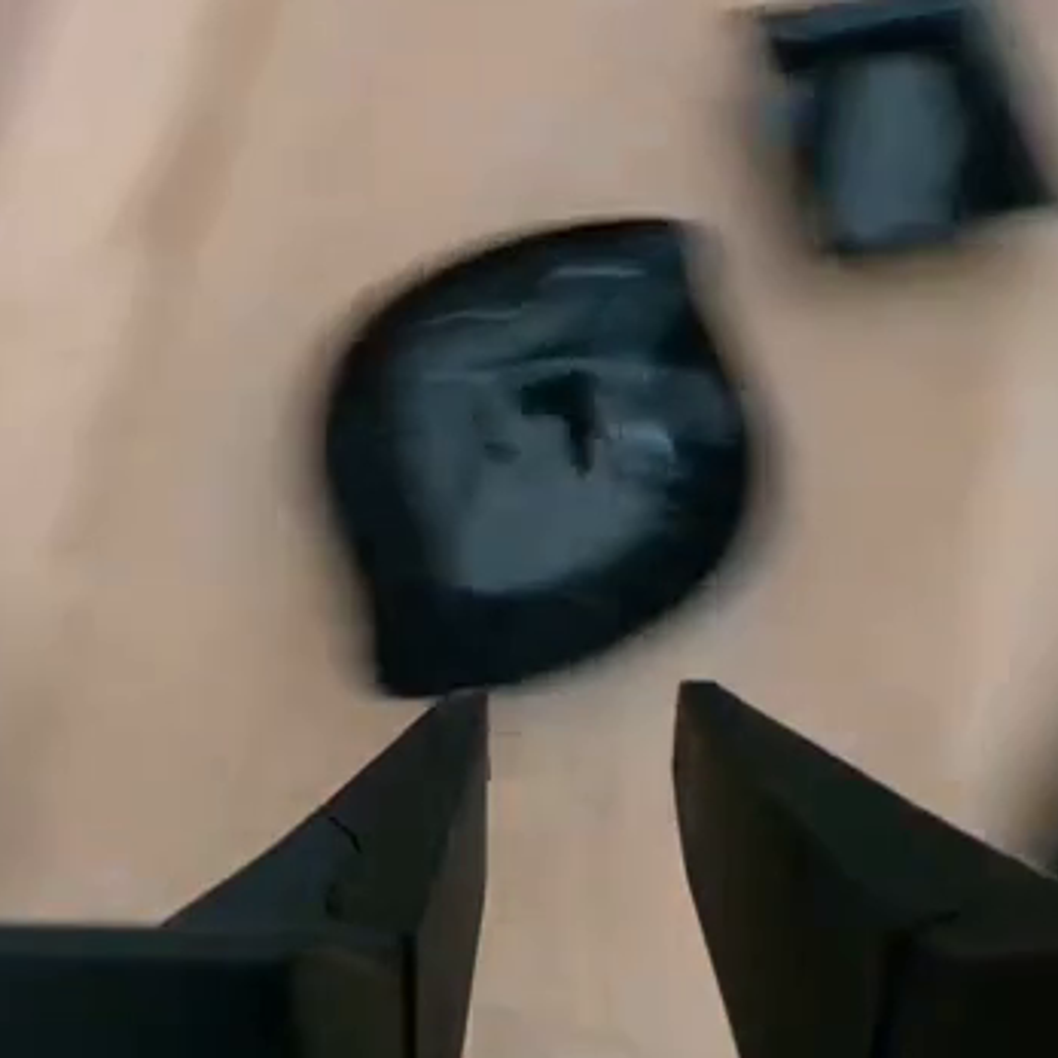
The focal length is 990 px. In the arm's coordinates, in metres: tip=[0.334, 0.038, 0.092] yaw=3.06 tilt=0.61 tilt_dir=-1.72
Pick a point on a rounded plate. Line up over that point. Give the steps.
Rounded plate: at (535, 443)
Where the gripper would land: (509, 758)
Offset right in the image ≈ 0.004 m
Offset up in the image ≈ 0.061 m
Image right, in the arm's axes = (cos(yaw), sin(yaw)) = (cos(3.06), sin(3.06)) = (-0.997, 0.082)
Image up, in the arm's axes = (-sin(yaw), cos(yaw)) = (-0.082, -0.997)
Move = offset right · image right + offset up · image up = 0.004 · (-0.997, 0.082) + 0.061 · (-0.082, -0.997) = (-0.009, -0.060) m
Target = tip + move = (0.334, 0.038) + (-0.009, -0.060) = (0.325, -0.022) m
Length of the move = √((-0.009)² + (-0.060)²) = 0.061 m
Lined up to begin with (within 0.02 m)? 0.061 ≥ 0.02, so no
